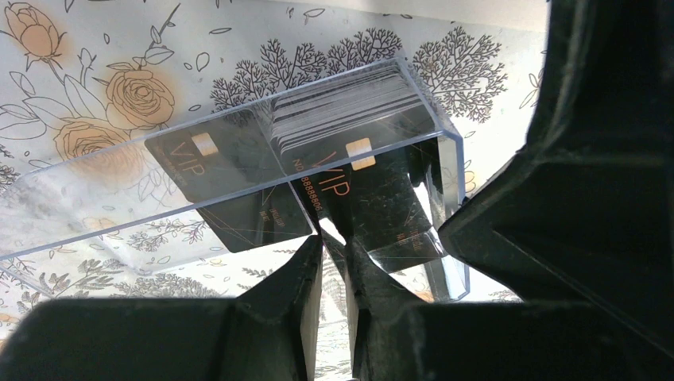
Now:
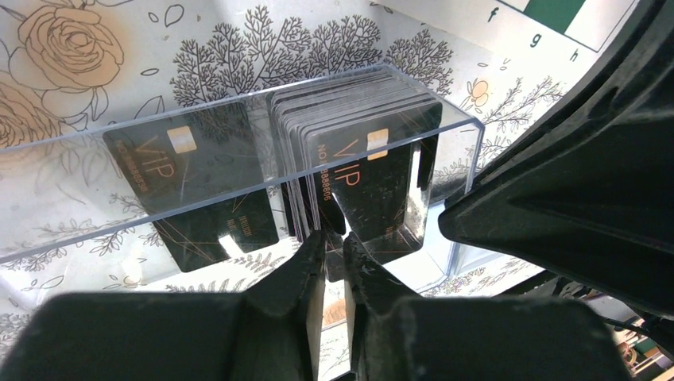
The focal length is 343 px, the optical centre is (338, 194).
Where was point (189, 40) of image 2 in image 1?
[218, 78]
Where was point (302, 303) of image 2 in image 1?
on the gripper
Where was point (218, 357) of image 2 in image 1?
on the gripper
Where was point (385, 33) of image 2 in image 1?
[407, 40]
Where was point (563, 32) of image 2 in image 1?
out of view
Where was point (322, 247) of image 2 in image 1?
moved
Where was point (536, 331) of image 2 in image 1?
on the gripper
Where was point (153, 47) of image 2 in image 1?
[192, 88]
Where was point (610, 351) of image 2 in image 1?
on the gripper
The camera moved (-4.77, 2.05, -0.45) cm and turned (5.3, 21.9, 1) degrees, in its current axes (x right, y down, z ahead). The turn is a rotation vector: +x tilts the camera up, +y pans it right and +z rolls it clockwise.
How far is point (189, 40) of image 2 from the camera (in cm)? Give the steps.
Same point in image 1: (218, 78)
Lens distortion: small
With the camera's turn undone = (218, 78) rotated by (-5.3, -21.9, -1) degrees = (43, 92)
Shift in x = 43 − 189 = -146 px
Pixels from centre = 43 − 338 = -295 px
Depth = (focal length × move right − pixels from centre × move ahead) ÷ shift = (343 × (-4.77) − (-295) × (-0.45)) ÷ (-146) = (-1636.11 − 132.75) ÷ (-146) = -1768.86 ÷ (-146) = 12.1 cm
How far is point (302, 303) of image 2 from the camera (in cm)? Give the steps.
Same point in image 1: it moves with the camera, so can't triangulate
Estimated depth ≈ 7.2 cm
